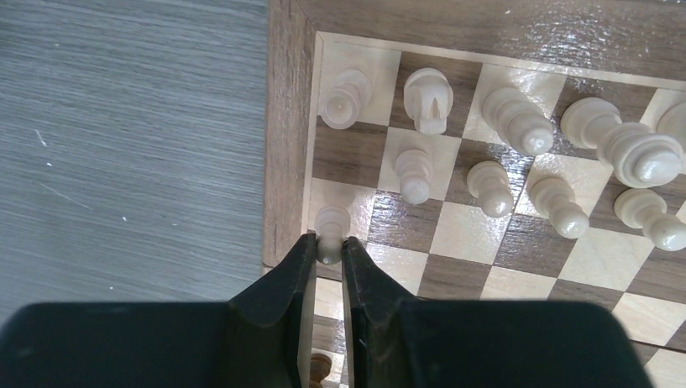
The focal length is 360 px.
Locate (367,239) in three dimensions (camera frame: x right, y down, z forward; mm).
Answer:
(12, 23, 181)

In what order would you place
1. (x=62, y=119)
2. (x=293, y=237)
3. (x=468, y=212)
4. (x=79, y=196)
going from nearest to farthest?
(x=468, y=212), (x=293, y=237), (x=62, y=119), (x=79, y=196)

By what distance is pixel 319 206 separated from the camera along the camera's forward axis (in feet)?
0.580

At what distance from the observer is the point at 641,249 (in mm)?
160

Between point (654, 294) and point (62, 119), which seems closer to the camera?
point (654, 294)

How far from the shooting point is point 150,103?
194 millimetres

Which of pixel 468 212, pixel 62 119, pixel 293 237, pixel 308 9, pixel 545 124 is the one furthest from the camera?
pixel 62 119

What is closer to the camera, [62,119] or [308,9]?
[308,9]

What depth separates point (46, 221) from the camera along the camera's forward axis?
249 millimetres

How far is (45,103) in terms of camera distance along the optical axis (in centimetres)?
20.5

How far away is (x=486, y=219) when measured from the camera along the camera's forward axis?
166 millimetres

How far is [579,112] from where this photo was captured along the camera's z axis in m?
0.132

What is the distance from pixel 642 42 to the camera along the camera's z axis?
4.96 inches

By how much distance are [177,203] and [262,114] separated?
0.085m

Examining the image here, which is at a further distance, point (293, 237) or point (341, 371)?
point (341, 371)

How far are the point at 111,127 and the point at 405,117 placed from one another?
0.168 m

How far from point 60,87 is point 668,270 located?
319 mm

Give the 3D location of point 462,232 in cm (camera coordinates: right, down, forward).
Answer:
(5.6, 1.8, 17.0)

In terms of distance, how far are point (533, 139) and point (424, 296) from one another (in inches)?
4.37

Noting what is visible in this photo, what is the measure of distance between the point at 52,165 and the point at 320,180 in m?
0.183

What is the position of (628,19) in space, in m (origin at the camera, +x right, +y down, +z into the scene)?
(0.096, -0.059, 0.124)

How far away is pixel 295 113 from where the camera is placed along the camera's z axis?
0.157 meters

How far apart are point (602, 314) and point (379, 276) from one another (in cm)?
6.4
